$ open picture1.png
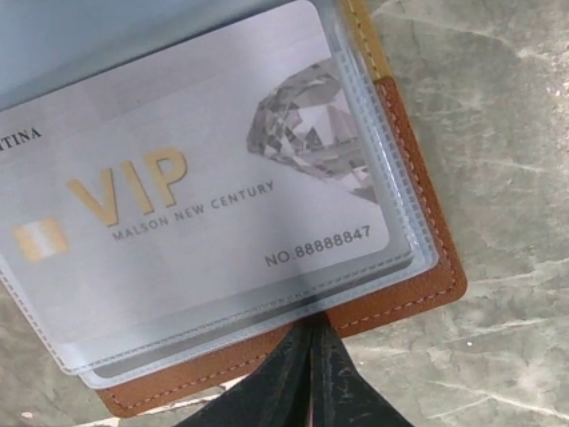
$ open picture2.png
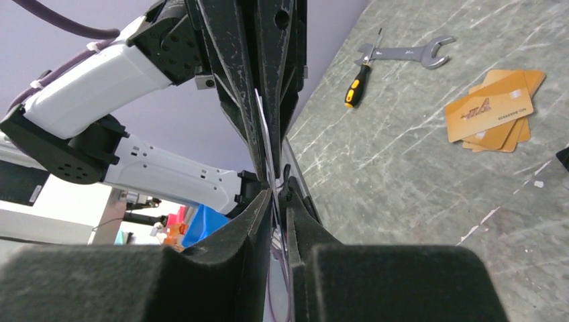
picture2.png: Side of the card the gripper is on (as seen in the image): left
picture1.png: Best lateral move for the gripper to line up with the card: left.
